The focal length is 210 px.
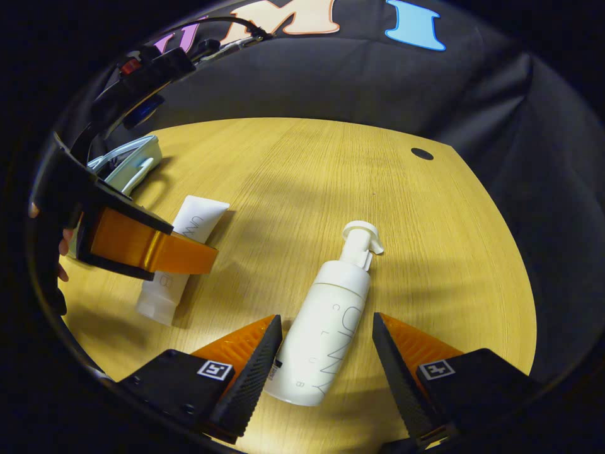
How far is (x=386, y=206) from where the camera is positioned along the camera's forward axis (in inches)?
10.34

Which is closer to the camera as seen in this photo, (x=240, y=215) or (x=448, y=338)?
(x=448, y=338)

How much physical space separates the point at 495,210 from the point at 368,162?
28.6 centimetres

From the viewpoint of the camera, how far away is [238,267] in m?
0.203

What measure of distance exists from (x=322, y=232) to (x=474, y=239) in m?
0.227

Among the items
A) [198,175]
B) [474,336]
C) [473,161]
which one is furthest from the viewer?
[473,161]

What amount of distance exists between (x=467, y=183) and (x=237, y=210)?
0.456 metres

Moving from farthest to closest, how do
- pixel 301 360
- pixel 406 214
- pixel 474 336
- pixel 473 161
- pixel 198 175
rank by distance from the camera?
pixel 473 161 > pixel 198 175 > pixel 406 214 > pixel 474 336 > pixel 301 360

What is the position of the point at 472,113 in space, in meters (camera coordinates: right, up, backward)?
(0.541, 0.447, -0.368)

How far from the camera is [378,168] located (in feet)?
1.097

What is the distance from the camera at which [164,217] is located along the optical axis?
0.261 meters

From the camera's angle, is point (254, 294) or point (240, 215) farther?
point (240, 215)

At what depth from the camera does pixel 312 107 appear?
1.719 feet

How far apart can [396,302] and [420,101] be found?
0.638m

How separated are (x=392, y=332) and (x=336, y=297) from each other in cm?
4.7

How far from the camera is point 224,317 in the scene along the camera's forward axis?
16.4 centimetres

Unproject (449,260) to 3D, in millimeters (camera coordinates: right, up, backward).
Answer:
(179, -46, -195)

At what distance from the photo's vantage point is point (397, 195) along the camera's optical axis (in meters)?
0.279

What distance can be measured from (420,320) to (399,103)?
63.5 centimetres

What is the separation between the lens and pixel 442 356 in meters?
0.063

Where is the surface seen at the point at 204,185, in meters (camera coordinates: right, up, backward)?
(-0.170, 0.081, -0.308)

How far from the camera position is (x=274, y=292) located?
183mm

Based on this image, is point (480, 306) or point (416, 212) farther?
point (416, 212)
